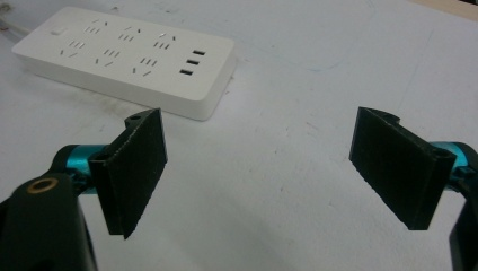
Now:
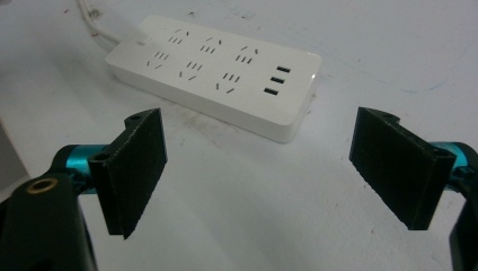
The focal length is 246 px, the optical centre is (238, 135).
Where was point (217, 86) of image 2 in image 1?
[133, 70]
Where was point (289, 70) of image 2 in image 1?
[204, 53]
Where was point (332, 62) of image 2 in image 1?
[249, 49]
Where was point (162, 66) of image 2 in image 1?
[78, 54]
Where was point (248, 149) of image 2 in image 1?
[169, 129]
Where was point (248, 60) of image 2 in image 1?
[166, 46]
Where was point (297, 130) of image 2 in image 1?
[214, 108]
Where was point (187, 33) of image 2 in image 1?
[106, 23]
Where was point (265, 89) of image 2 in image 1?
[181, 71]
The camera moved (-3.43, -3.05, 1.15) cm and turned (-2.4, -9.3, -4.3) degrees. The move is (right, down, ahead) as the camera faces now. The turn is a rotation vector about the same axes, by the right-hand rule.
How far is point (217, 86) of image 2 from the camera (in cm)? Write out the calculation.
Match in image 1: (133, 70)
Lens distortion: small
With the camera's turn undone = (133, 70) rotated by (2.4, 9.3, 4.3) degrees = (182, 57)
Parallax in x = 182 - 217 = -35 px
Pixels from centre = 182 - 238 = -56 px
Depth = (focal length × move right - pixels from centre × move ahead) / parallax = (246 × (-3.43) - (-56) × 1.15) / (-35) = (-843.78 - (-64.4)) / (-35) = -779.38 / (-35) = 22.3 cm
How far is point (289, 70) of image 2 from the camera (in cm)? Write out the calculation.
Match in image 1: (204, 53)
Lens distortion: small
With the camera's turn undone = (204, 53) rotated by (2.4, 9.3, 4.3) degrees = (251, 41)
Parallax in x = 251 - 289 = -38 px
Pixels from centre = 251 - 238 = 13 px
Depth = (focal length × move right - pixels from centre × move ahead) / parallax = (246 × (-3.43) - 13 × 1.15) / (-38) = (-843.78 - 14.95) / (-38) = -858.73 / (-38) = 22.6 cm
